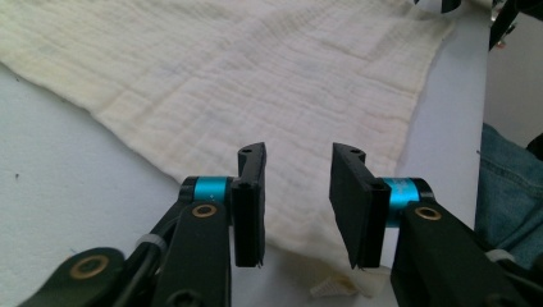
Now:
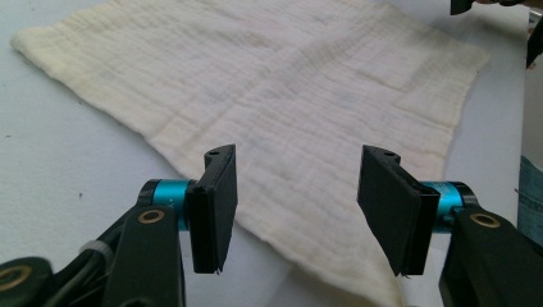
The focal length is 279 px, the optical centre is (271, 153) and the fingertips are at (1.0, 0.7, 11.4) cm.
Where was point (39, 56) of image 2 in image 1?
out of view
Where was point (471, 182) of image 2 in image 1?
[435, 146]
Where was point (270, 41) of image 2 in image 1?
[230, 13]
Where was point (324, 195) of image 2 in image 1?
[285, 163]
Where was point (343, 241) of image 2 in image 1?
[303, 206]
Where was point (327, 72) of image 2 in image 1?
[290, 42]
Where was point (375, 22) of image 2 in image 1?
out of view
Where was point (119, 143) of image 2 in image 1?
[62, 120]
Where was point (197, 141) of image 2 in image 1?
[150, 114]
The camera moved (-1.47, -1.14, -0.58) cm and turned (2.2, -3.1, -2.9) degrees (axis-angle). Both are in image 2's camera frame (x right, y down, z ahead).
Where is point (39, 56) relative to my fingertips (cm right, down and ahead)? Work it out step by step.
Match in image 1: out of view, so can't triangulate
Depth ~ 19.1 cm
Right of the camera ~ -16.1 cm
Down from the camera ~ -6.8 cm
From the fingertips = (right, down, depth) - fingertips = (-16.1, -6.8, 19.1) - (1.0, 0.7, 11.4) = (-17.1, -7.5, 7.7) cm
Between the fingers? no
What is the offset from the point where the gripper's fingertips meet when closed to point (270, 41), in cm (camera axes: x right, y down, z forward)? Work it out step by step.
Match in image 1: (230, 13)
Lens distortion: small
With the camera's turn undone = (230, 13) rotated by (-2.2, 3.1, 2.9) degrees = (253, 25)
Parallax in x = 253 - 270 = -17 px
Pixels from centre = 253 - 271 = -18 px
Depth = (focal length * move right - pixels from centre * move ahead) / parallax = (279 * (-1.47) - (-18) * (-0.58)) / (-17) = (-410.13 - 10.44) / (-17) = -420.57 / (-17) = 24.7 cm
Right of the camera = (x - centre x) * depth / focal length = (270 - 271) * 24.7 / 279 = -0.1 cm
Down from the camera = (y - centre y) * depth / focal length = (41 - 153) * 24.7 / 279 = -9.9 cm
From the fingertips = (right, down, depth) - fingertips = (-0.1, -9.9, 24.7) - (1.0, 0.7, 11.4) = (-1.1, -10.6, 13.3) cm
Between the fingers? no
